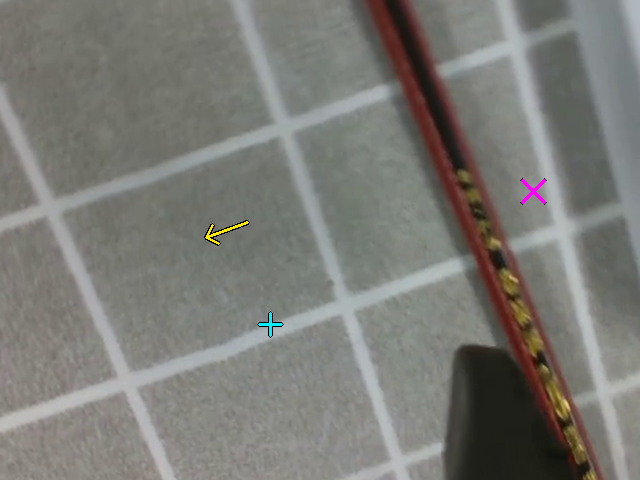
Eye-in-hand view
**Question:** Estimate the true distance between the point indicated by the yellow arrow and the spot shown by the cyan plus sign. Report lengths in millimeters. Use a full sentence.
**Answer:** From the point indicated by the yellow arrow to the spot shown by the cyan plus sign it is 22 millimeters.

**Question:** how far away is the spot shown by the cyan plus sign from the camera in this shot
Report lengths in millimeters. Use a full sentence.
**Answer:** The spot shown by the cyan plus sign lies at roughly 164 millimeters from the camera.

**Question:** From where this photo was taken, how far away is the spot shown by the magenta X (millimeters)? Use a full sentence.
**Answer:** Relative to the camera, the spot shown by the magenta X sits at a depth of 164 millimeters.

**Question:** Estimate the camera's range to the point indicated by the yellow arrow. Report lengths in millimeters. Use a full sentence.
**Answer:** The distance from the camera to the point indicated by the yellow arrow is 157 millimeters.

